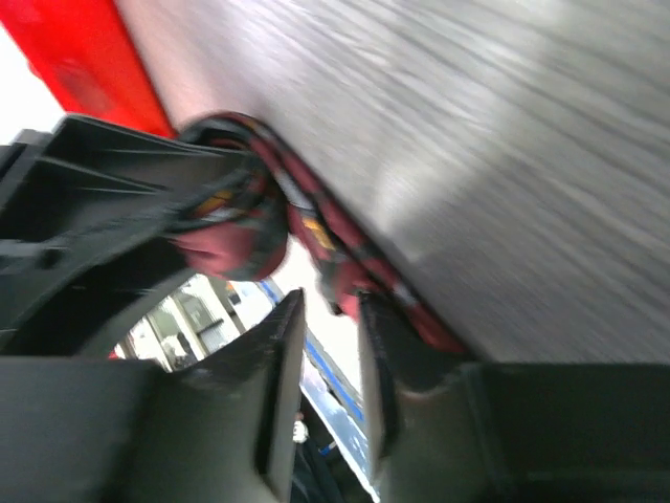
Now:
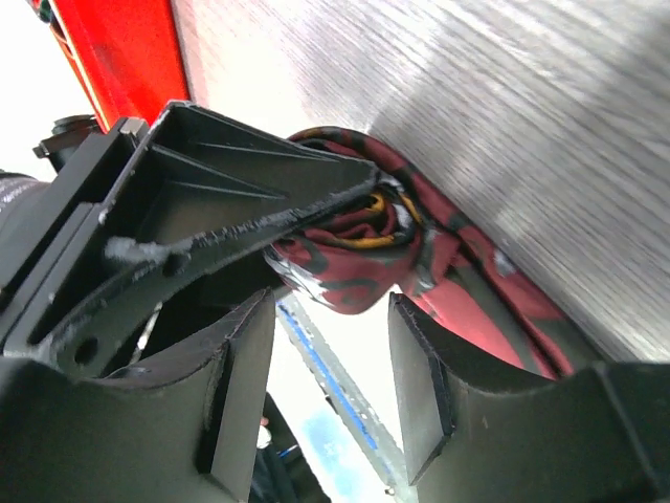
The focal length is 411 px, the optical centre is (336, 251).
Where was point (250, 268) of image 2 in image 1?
[162, 256]
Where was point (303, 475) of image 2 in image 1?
[343, 473]
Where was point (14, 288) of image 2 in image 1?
out of view
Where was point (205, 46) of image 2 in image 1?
[154, 55]
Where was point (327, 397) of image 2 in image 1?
[330, 389]
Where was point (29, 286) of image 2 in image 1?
out of view
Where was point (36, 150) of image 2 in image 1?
hidden
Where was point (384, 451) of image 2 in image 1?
hidden
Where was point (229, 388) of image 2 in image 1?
on the gripper
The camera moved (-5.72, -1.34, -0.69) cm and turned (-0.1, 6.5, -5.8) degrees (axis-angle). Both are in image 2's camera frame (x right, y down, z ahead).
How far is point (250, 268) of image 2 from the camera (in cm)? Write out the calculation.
In image 1: (162, 256)
Lens distortion: small
Without the rotation = (162, 256) rotated by (0.1, -6.5, 5.8) degrees = (105, 234)
Parallax in x = 105 - 250 = -145 px
Pixels from centre = 105 - 336 = -231 px
Depth = (focal length × move right - pixels from centre × move ahead) / parallax = (411 × (-5.72) - (-231) × (-0.69)) / (-145) = (-2350.92 - 159.39) / (-145) = -2510.31 / (-145) = 17.3 cm
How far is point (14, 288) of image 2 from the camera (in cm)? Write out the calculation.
In image 1: out of view, so can't triangulate
Depth by eye ≈ 10.8 cm
